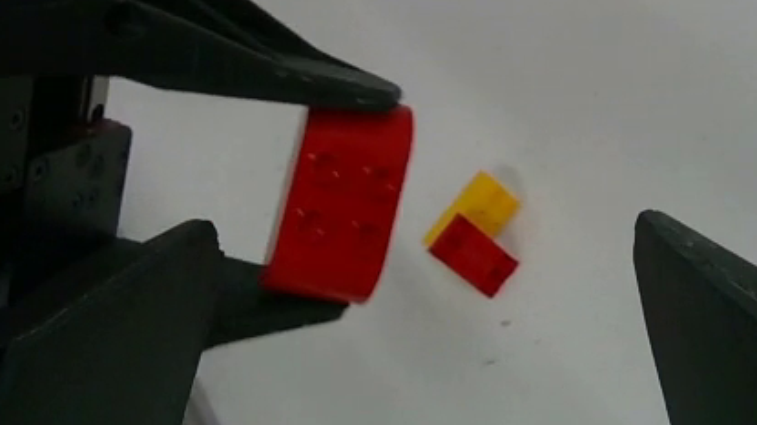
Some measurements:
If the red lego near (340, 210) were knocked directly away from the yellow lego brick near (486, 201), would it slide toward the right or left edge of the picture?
left
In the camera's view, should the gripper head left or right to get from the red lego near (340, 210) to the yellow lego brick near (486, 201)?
right
